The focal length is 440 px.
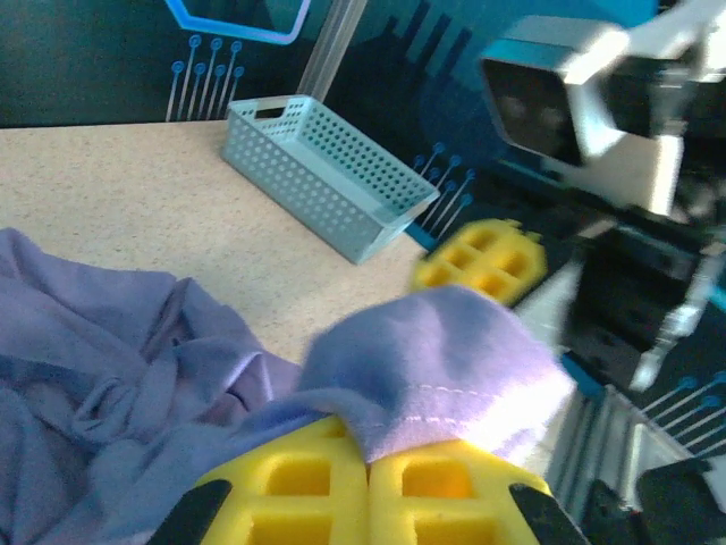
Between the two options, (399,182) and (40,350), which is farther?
(399,182)

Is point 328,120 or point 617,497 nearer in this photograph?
point 617,497

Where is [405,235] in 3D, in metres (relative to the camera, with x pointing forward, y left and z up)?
(0.745, -0.072, 0.061)

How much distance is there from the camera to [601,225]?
0.160 metres

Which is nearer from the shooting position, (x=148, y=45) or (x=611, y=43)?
(x=611, y=43)

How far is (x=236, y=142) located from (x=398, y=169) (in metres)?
0.265

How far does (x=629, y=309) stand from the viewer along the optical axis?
0.165m

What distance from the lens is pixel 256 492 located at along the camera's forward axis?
0.202ft

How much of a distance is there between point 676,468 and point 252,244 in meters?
0.493

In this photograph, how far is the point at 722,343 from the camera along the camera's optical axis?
0.592 metres

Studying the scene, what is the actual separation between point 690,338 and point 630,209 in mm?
586

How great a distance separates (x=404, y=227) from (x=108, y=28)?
1.523 feet

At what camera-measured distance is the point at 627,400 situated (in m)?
0.682

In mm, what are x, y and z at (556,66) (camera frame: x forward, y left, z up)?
(128, -57, 60)

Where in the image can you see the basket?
(329,170)

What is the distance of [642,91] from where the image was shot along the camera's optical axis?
12.7cm

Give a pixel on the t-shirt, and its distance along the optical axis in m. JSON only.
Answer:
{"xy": [442, 375], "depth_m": 0.083}

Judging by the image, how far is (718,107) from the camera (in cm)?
17.8

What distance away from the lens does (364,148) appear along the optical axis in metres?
0.753
